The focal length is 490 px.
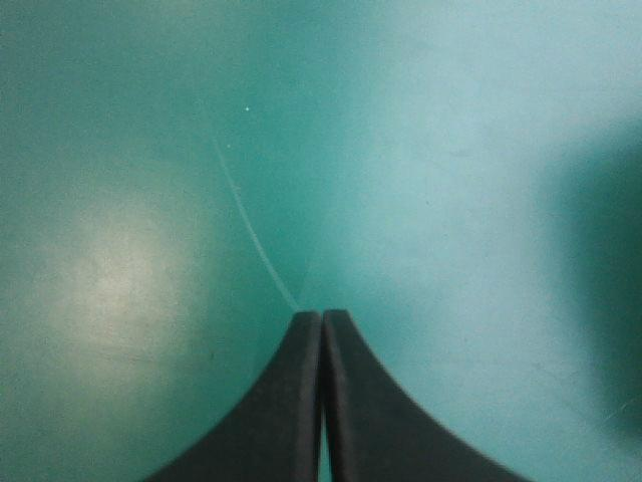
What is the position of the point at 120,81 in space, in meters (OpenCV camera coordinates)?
(-0.078, -0.054, 0.200)

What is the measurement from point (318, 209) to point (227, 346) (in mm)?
65

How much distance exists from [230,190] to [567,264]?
13.6cm

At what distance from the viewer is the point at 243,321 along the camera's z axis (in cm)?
19.5

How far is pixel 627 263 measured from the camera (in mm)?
196

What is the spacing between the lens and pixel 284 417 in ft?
0.243

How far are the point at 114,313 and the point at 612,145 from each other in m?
0.207

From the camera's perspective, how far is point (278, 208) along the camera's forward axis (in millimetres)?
197

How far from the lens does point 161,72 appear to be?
0.200 metres

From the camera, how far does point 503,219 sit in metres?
0.197

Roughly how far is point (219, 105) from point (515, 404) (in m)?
0.165

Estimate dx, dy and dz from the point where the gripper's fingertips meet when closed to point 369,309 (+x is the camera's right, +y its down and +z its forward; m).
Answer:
(0.019, 0.005, 0.075)

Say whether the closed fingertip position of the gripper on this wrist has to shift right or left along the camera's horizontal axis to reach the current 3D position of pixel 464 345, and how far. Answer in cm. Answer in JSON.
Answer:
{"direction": "right", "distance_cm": 5.6}

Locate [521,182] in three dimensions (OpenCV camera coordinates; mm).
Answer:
(81, -13, 197)

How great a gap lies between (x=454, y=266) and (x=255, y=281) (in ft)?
0.259

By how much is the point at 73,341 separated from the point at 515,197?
0.597 feet

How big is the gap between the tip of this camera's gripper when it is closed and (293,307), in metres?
0.076

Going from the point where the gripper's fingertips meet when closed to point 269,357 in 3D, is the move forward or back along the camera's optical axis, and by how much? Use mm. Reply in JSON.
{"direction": "forward", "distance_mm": 75}

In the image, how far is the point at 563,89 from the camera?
0.654ft

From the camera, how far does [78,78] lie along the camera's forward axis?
0.656 ft

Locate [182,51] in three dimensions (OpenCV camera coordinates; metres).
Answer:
(-0.054, -0.066, 0.200)

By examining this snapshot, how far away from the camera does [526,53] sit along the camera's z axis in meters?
0.200
